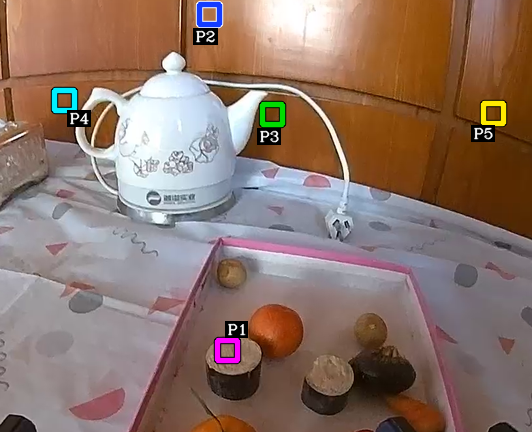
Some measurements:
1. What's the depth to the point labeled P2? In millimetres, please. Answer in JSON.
{"result_mm": 533}
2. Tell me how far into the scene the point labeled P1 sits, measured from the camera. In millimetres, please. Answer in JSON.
{"result_mm": 238}
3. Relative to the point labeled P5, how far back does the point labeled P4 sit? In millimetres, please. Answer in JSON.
{"result_mm": 140}
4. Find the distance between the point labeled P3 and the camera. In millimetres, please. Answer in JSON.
{"result_mm": 574}
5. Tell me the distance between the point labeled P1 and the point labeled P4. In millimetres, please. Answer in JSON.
{"result_mm": 596}
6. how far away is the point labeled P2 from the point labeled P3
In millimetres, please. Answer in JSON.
{"result_mm": 177}
